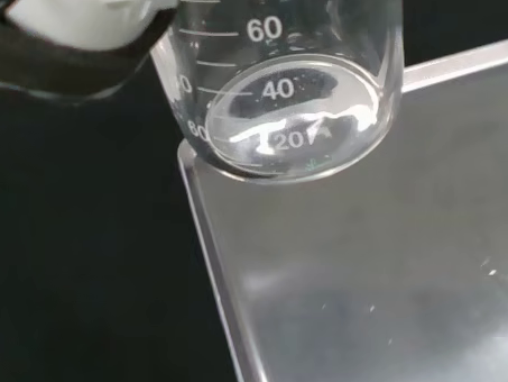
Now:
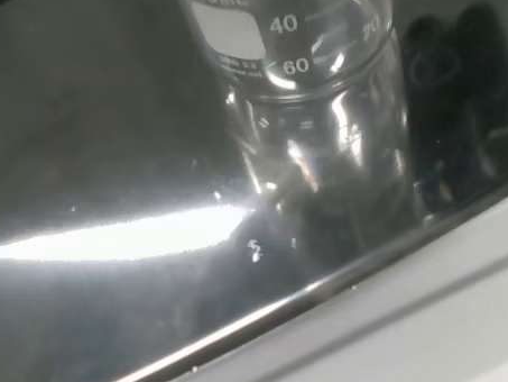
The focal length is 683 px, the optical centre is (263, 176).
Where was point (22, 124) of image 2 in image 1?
[314, 236]
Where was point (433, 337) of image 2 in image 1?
out of view
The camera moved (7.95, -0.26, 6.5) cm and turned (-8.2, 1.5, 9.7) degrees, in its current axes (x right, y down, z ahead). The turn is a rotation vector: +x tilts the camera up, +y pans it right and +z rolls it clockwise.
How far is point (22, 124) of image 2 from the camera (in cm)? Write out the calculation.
In image 1: (314, 236)
Lens distortion: small
With the camera's turn undone = (314, 236) rotated by (8.2, -1.5, -9.7) degrees = (297, 131)
Shift in x = 297 - 22 = 275 px
Pixels from centre = 297 - 263 = 34 px
Depth = (focal length * move right - pixels from centre * move ahead) / shift = (683 * 7.95 - 34 * 6.5) / 275 = (5429.85 - 221) / 275 = 5208.85 / 275 = 18.9 cm
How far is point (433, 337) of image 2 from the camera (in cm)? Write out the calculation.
In image 1: out of view, so can't triangulate
Depth by eye ~ 14.4 cm
